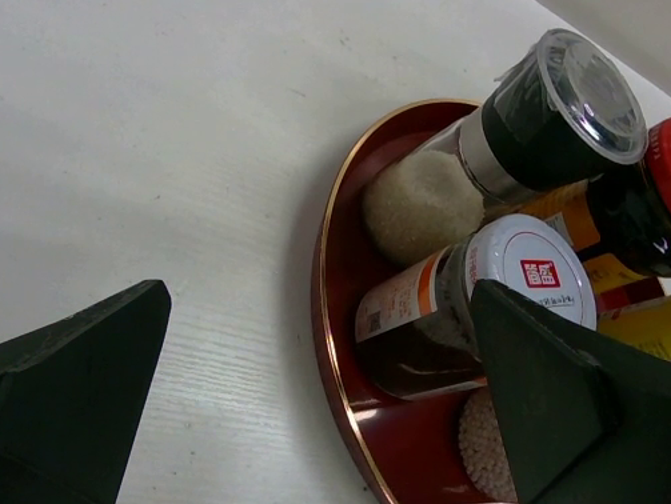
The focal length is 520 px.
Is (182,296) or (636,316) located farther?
(636,316)

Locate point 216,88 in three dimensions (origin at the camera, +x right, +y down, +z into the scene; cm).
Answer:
(-6.4, -8.9, 27.8)

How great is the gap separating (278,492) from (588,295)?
0.498 ft

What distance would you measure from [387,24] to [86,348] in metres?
0.346

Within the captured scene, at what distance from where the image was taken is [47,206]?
0.212m

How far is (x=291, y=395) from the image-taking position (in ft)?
0.778

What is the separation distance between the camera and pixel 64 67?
237 mm

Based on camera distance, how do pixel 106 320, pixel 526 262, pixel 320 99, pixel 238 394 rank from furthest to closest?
pixel 320 99
pixel 238 394
pixel 526 262
pixel 106 320

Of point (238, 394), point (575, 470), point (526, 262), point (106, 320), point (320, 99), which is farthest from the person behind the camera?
point (320, 99)

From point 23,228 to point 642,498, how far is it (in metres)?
0.217

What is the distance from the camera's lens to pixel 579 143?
0.191m

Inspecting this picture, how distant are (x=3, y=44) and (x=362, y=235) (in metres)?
0.193

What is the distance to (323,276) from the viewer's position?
23.9 cm

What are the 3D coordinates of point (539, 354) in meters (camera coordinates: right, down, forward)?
(0.040, 0.020, 0.103)

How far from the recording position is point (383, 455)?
0.809ft

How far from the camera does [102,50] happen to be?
0.251 metres

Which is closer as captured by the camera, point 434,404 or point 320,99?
point 434,404

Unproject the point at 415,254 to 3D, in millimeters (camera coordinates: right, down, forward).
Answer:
(42, 1, 273)

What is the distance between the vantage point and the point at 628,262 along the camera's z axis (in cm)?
23.0

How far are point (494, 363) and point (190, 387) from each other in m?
0.133

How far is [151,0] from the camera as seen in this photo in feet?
0.908

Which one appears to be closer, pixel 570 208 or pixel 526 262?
pixel 526 262

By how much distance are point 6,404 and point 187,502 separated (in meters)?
0.141
